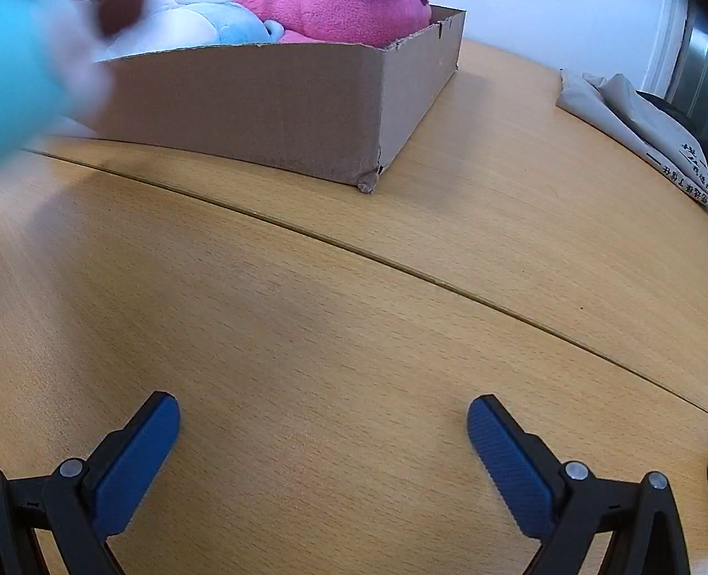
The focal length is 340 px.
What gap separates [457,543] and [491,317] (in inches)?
3.67

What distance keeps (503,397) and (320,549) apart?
86 millimetres

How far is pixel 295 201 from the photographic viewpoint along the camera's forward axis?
0.590 ft

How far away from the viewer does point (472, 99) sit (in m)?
0.314

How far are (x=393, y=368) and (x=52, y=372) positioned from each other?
5.92 inches

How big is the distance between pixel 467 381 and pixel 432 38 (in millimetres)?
220

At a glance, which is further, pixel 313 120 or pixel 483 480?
pixel 313 120

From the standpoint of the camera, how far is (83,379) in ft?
0.350

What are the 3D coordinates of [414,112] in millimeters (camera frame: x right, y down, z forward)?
(45, -124, 218)

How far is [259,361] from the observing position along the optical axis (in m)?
0.122

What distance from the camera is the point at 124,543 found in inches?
2.83

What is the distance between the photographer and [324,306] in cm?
13.9

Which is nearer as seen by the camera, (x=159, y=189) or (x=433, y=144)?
(x=159, y=189)

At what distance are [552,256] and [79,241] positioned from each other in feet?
0.901

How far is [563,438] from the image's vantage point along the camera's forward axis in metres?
0.109

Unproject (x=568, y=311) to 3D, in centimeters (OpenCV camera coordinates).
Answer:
(10.8, 1.1, 14.7)

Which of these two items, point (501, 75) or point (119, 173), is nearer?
point (119, 173)

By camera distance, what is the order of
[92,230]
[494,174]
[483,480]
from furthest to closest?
[494,174] → [92,230] → [483,480]

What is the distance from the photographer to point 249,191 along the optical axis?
183mm

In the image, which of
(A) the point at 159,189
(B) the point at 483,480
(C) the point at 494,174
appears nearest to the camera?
(B) the point at 483,480

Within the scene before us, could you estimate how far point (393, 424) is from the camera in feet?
0.366

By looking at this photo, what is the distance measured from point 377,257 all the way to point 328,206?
0.042 metres

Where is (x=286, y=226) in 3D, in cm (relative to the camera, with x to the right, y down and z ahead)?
(-3.3, -3.1, 16.7)
